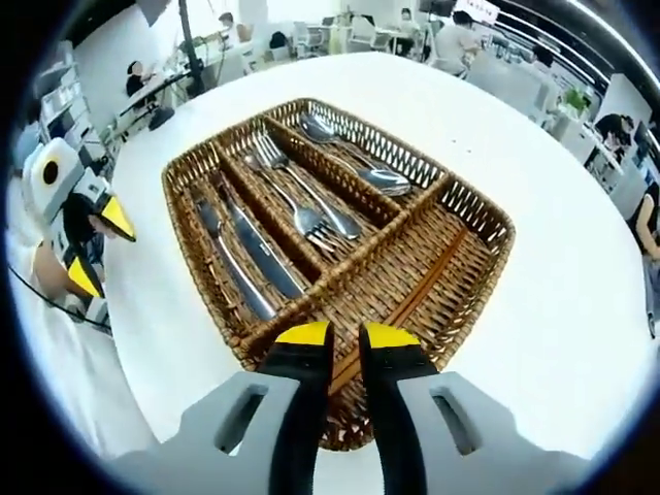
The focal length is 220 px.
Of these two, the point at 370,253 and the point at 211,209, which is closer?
the point at 370,253

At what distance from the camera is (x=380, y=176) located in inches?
9.25

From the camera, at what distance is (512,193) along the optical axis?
0.28 meters

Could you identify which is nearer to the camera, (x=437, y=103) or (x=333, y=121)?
(x=333, y=121)

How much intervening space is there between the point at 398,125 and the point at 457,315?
330mm

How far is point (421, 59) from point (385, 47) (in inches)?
24.84

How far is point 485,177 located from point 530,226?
10.8cm

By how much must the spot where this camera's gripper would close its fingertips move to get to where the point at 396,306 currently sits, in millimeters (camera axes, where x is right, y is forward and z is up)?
(35, 48, -10)

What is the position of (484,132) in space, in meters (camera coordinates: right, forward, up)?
(0.324, 0.389, 0.225)

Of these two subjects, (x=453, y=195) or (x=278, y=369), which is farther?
(x=453, y=195)

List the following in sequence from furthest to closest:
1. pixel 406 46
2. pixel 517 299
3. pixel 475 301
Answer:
1. pixel 406 46
2. pixel 517 299
3. pixel 475 301

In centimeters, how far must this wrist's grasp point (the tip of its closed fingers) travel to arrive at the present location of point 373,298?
5.4

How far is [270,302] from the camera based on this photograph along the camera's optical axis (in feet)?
0.57

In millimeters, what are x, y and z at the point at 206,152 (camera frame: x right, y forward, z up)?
(-189, 249, 109)

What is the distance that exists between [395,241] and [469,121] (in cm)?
42.9

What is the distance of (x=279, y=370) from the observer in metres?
0.06

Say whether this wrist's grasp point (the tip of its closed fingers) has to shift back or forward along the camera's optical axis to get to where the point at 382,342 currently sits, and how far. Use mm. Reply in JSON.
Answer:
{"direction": "back", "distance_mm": 40}

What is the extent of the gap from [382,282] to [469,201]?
5.03 inches

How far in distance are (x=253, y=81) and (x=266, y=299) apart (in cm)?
67.3

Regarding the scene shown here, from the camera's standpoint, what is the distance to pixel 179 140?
1.125ft

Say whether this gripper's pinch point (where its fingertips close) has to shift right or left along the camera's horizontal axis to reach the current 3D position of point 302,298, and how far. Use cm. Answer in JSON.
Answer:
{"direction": "left", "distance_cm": 3.7}

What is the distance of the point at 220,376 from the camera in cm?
13.6

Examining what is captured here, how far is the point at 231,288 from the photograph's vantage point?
178mm

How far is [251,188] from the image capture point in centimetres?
19.2

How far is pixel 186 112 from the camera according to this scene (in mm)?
435

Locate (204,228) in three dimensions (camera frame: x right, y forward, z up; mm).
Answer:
(-156, 213, 2)

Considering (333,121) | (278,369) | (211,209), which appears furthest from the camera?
(333,121)
